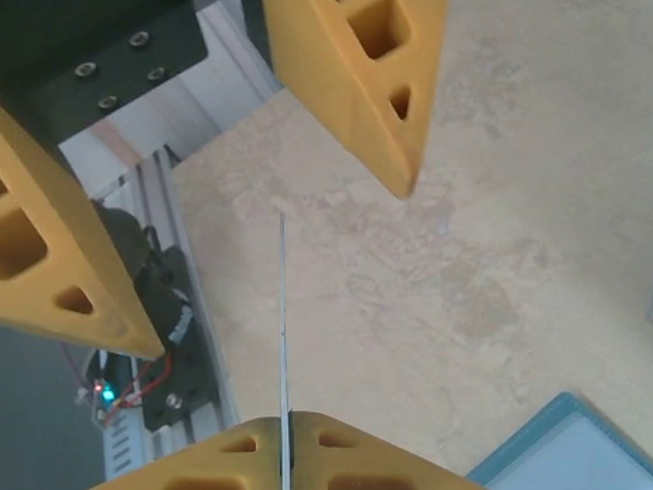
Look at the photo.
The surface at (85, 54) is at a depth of 13.2 centimeters.
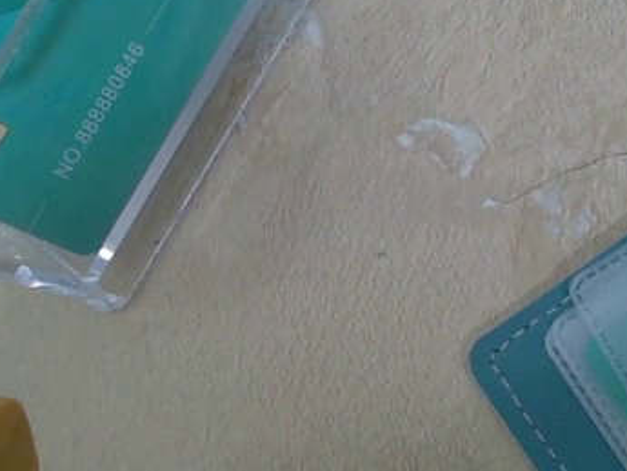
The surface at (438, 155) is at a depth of 12.1 centimeters.
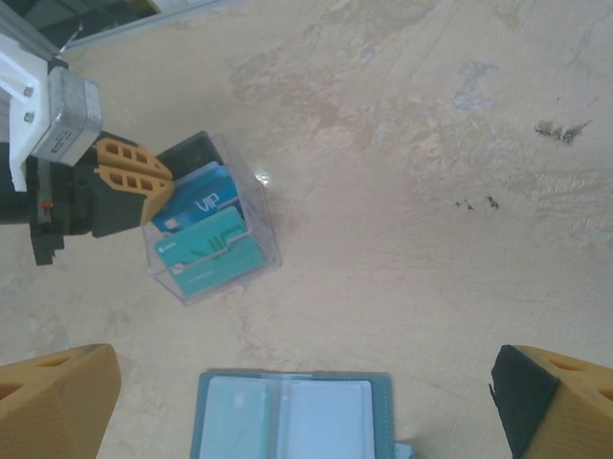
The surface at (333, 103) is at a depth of 38.8 centimeters.
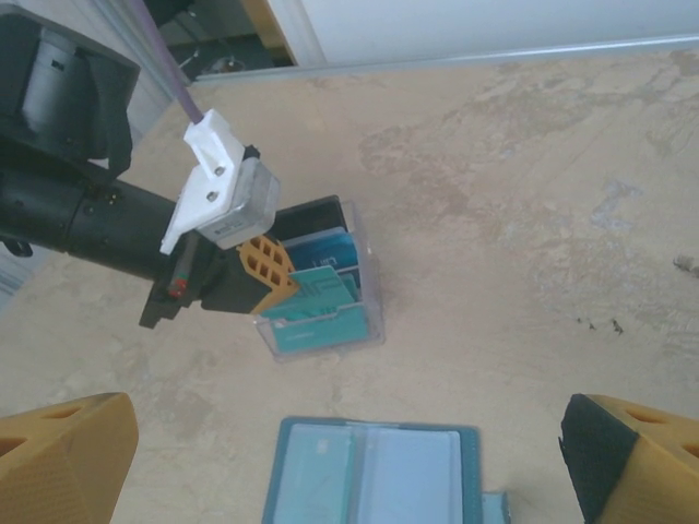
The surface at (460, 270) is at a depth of 38.9 centimeters.
